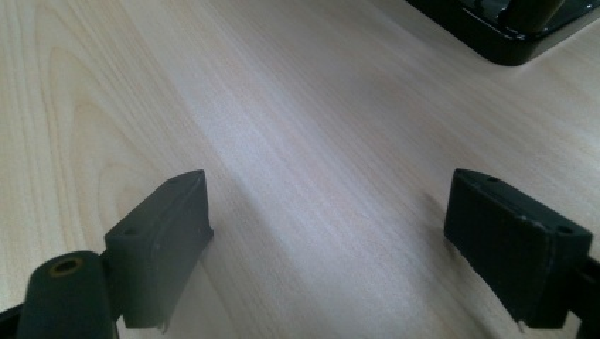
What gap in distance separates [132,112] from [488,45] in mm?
159

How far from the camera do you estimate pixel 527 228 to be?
63 mm

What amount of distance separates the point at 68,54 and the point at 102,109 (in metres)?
0.04

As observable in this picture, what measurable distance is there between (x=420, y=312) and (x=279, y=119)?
85mm

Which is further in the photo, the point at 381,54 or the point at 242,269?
the point at 381,54

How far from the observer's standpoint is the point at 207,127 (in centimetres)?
12.4

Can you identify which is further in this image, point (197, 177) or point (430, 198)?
point (430, 198)

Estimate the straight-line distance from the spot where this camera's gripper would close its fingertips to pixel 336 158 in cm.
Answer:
1.2

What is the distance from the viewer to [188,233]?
0.239ft

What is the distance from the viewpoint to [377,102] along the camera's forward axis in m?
0.13

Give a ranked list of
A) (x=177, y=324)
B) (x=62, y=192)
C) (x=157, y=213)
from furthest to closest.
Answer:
1. (x=62, y=192)
2. (x=177, y=324)
3. (x=157, y=213)

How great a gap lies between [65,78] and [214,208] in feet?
0.33

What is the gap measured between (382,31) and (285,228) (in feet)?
0.36

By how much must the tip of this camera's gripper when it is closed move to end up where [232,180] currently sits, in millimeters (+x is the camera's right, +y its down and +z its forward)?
(-33, -3, 0)

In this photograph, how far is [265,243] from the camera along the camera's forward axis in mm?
101

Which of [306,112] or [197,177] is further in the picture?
[306,112]

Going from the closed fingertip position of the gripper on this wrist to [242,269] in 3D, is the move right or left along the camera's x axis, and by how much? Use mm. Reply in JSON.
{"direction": "left", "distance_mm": 27}

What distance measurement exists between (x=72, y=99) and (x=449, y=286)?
0.16 metres

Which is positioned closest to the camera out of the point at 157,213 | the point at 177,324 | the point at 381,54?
the point at 157,213

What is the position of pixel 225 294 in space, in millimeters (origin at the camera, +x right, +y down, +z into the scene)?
(-22, 38, 93)

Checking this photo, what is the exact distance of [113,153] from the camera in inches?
4.69

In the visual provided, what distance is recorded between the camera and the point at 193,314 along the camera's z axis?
0.298 ft

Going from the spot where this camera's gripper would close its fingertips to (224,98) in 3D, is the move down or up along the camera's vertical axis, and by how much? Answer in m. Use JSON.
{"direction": "up", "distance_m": 0.037}

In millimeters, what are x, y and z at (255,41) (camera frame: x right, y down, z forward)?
(-21, -62, 149)

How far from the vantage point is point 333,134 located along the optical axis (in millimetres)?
122

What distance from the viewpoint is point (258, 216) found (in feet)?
0.35

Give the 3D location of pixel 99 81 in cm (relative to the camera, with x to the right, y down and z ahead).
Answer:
(-9.0, -4.0, 13.8)
